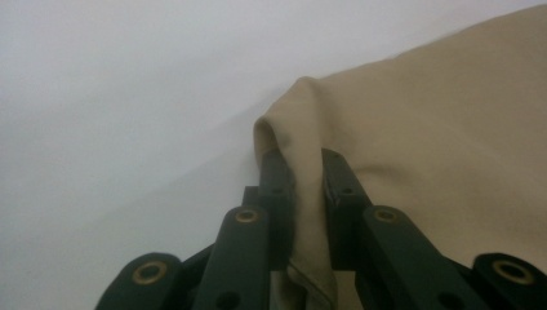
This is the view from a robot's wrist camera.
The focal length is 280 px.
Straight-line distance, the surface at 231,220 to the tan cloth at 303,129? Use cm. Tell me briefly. About 4.6 centimetres apart.
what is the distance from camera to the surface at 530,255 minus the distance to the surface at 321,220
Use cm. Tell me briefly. 3.0 centimetres more distance.
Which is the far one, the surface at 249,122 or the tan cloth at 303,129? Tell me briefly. The surface at 249,122 is further.
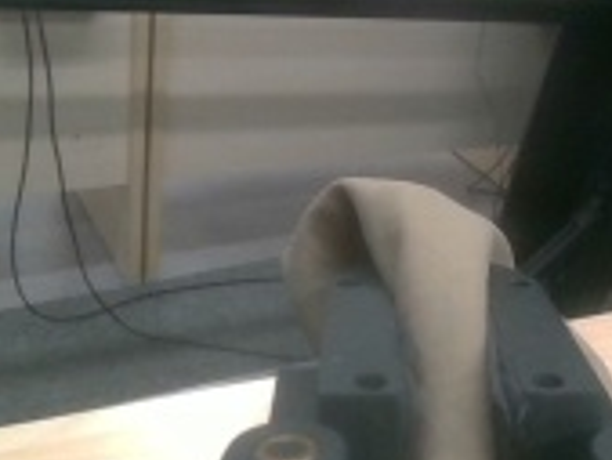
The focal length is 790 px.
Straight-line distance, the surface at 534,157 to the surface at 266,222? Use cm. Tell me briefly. About 66.7 centimetres apart.
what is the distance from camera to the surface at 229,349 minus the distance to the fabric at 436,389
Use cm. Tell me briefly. 143.2 centimetres more distance.
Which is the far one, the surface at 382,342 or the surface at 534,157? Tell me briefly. The surface at 534,157 is further.
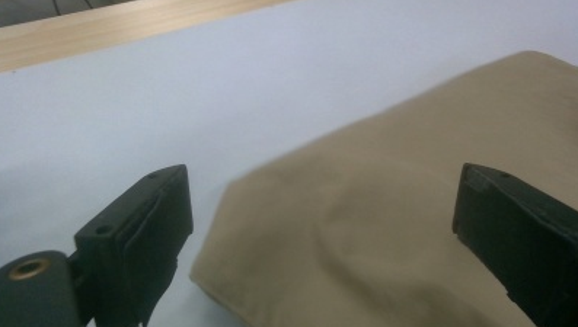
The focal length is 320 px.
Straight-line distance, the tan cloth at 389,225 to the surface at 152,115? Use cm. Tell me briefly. About 15.3 centimetres apart.
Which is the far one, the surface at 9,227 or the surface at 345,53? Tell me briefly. The surface at 345,53 is further.
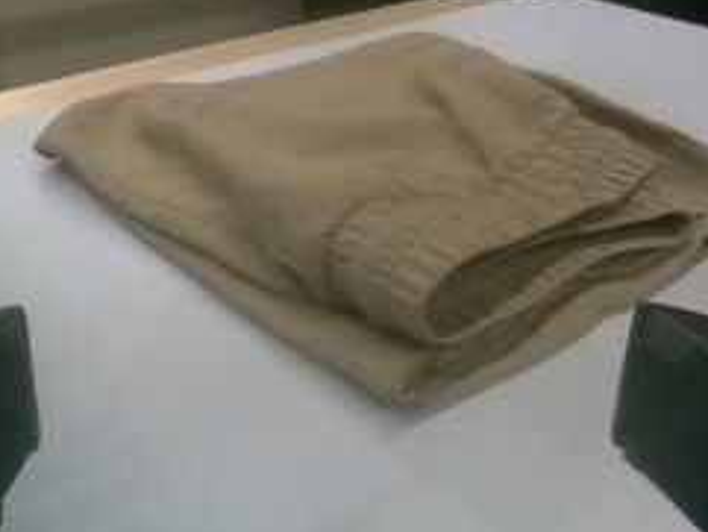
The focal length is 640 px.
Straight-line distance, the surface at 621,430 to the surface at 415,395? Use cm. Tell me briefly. About 12.0 centimetres apart.
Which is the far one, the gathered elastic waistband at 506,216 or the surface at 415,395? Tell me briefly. The gathered elastic waistband at 506,216 is further.
